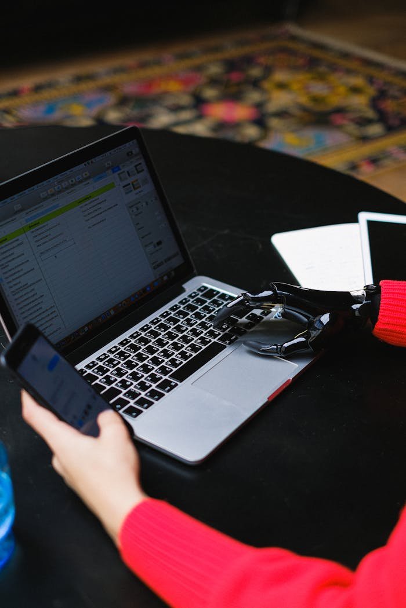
- estimated width of the prosthetic hand located at (x=305, y=314): 8 cm.
- the laptop trackpad major axis length: 12 cm.
- approx. length of the keyboard key located at (x=196, y=362): 9 cm.
- the prosthetic hand located at (x=305, y=314) tip-to-tip length: 20 cm.
